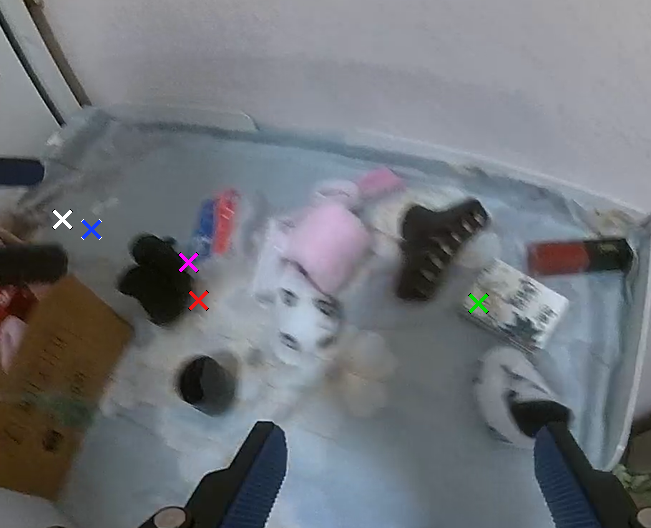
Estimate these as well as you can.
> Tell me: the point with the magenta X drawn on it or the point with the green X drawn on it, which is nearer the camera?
The point with the green X drawn on it is the nearer one.
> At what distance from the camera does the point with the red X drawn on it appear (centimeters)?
I'd say 33.2 centimeters.
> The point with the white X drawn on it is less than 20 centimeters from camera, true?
no
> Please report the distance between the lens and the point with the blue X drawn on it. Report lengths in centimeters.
About 41.8 centimeters.
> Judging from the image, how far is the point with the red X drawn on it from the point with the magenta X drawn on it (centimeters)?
About 3.2 centimeters.
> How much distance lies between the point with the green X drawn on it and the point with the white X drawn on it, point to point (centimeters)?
Around 44.5 centimeters, point to point.
